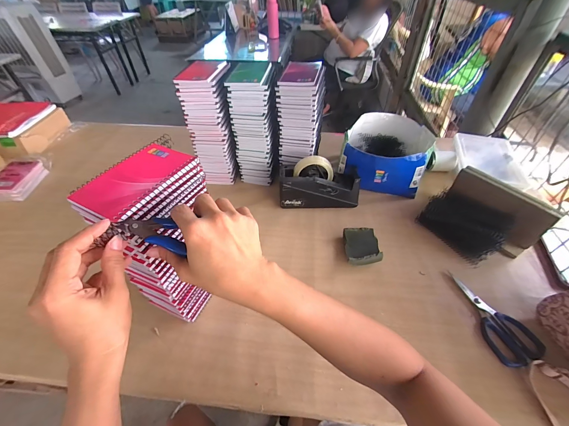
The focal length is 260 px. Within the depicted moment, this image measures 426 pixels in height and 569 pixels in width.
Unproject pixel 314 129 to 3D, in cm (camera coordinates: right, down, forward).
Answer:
(7.5, -21.0, 64.2)

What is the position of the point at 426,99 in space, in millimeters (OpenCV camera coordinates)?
(841, -672, 1510)

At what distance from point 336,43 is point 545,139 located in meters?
2.21

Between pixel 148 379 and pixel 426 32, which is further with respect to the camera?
pixel 426 32

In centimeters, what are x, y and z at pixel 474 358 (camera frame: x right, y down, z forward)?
(33.0, 25.2, 44.3)

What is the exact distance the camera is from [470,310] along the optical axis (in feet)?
1.68

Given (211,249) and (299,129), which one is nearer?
(211,249)

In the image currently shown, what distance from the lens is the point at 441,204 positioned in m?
0.65

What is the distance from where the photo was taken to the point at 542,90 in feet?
2.55

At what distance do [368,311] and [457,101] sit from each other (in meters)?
1.19

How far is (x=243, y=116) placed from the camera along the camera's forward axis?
64.1 cm

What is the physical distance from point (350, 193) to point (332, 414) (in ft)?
1.53

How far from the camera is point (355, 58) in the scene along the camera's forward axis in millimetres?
2428

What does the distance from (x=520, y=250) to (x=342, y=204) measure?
433 mm

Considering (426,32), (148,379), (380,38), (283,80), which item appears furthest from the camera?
(380,38)

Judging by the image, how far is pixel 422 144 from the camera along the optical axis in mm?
734

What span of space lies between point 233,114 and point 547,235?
39.60 inches

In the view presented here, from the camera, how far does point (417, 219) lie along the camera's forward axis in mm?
657

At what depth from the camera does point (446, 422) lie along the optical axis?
0.24 meters

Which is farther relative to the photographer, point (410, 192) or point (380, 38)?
point (380, 38)

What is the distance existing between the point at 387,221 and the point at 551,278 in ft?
1.15

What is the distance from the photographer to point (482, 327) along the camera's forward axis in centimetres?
48.1

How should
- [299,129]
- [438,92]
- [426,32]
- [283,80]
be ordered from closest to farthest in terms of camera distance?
[283,80]
[299,129]
[438,92]
[426,32]
